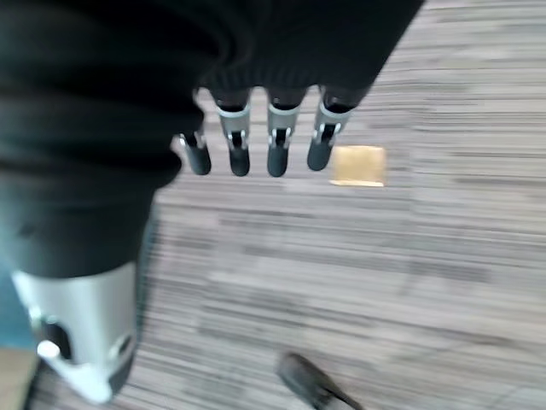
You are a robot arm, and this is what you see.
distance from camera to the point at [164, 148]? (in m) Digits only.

0.066

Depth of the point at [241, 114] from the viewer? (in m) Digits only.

0.133

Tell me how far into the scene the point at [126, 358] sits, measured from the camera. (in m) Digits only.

0.083

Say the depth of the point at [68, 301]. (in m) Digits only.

0.066

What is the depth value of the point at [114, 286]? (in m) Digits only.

0.071

